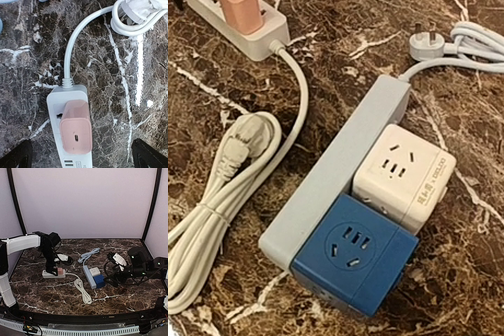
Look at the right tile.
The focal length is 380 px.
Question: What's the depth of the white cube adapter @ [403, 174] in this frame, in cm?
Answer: 25.0

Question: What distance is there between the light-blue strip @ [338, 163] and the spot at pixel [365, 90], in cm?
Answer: 12.0

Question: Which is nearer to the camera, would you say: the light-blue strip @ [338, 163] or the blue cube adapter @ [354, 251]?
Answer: blue cube adapter

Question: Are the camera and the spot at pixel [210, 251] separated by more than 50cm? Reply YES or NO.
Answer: NO.

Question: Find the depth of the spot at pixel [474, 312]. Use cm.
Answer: 26.3

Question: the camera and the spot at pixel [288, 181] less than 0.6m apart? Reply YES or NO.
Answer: YES.

